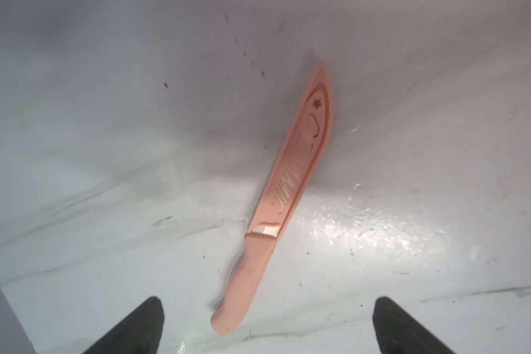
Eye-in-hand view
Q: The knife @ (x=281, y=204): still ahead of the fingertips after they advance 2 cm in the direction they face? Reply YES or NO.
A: YES
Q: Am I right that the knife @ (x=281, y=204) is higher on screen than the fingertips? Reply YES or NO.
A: YES
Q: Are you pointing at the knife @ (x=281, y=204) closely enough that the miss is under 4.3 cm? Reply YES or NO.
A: YES
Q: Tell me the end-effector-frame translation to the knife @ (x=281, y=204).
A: right by 0.6 cm, up by 2.9 cm and forward by 3.6 cm
